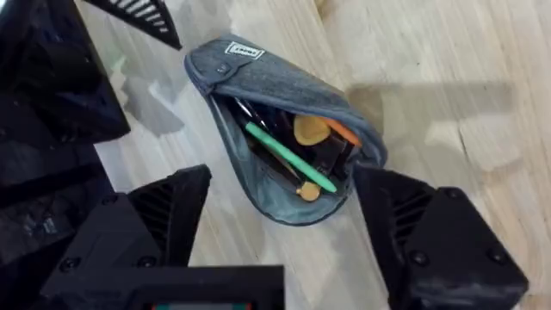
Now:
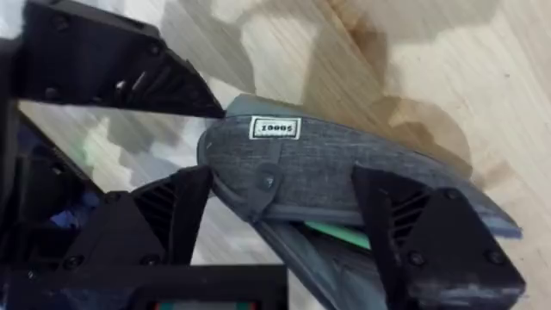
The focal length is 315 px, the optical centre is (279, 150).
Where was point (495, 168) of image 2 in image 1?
[400, 138]
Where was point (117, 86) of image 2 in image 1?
out of view
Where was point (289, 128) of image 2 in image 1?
[254, 53]
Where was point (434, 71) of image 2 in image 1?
[369, 49]
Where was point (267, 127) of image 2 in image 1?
[239, 49]
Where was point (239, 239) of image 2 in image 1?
[199, 154]
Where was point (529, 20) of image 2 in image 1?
[438, 28]
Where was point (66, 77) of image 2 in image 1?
out of view
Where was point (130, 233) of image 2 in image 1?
on the gripper
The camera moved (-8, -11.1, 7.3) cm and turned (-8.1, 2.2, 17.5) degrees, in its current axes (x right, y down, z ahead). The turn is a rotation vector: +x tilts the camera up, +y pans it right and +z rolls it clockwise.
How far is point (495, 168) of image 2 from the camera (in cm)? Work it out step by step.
Match in image 1: (400, 138)
Lens distortion: small
Corrected for the turn = (400, 138) rotated by (8.1, -2.2, -17.5) degrees = (373, 59)
Shift in x = 373 - 495 = -122 px
Pixels from centre = 373 - 279 = 94 px
Depth = (focal length · move right - pixels from centre · move ahead) / shift = (315 · (-8) - 94 · 7.3) / (-122) = (-2520 - 686.2) / (-122) = -3206.2 / (-122) = 26.3 cm
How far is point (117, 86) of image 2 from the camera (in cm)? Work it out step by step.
Match in image 1: out of view, so can't triangulate
Estimated depth ≈ 14.6 cm
